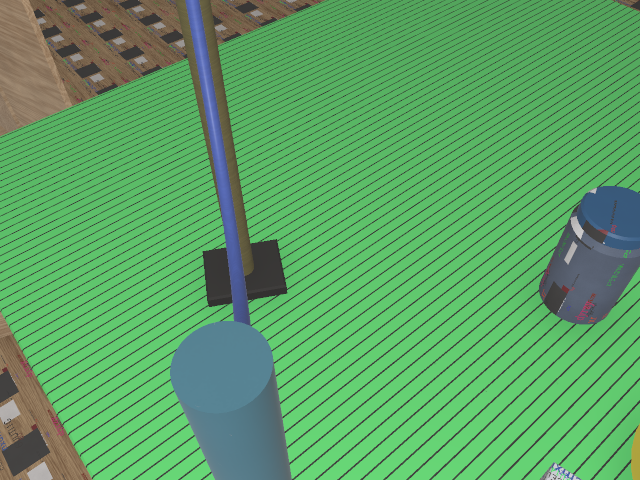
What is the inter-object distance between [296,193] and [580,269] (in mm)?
318

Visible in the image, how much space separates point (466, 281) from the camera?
588mm

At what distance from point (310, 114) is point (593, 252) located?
0.419 metres

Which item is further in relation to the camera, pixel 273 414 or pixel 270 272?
pixel 270 272

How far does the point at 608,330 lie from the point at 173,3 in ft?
9.262

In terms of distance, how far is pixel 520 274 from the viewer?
0.593 metres

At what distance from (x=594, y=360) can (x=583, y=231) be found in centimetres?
12.9

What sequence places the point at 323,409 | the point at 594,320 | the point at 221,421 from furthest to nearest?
1. the point at 594,320
2. the point at 323,409
3. the point at 221,421

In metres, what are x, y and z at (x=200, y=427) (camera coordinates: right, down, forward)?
(-0.028, 0.044, 0.135)

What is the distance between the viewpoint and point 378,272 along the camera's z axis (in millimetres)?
597

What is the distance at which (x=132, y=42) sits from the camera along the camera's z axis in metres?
2.634

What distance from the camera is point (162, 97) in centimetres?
80.1

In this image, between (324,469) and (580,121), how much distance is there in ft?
1.830

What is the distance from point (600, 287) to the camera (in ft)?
1.644

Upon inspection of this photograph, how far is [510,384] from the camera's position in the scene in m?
0.513

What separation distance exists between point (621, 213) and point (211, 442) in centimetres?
43.8

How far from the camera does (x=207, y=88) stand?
14.82 inches

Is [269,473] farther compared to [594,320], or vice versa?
[594,320]

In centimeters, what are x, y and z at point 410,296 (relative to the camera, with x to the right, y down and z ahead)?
(9.1, 5.7, 57.7)

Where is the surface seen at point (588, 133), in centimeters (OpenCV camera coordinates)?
(34.3, -13.6, 73.7)

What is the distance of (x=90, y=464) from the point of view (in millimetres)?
473

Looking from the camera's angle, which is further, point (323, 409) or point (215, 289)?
point (215, 289)

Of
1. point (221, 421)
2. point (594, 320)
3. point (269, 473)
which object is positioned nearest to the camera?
point (221, 421)
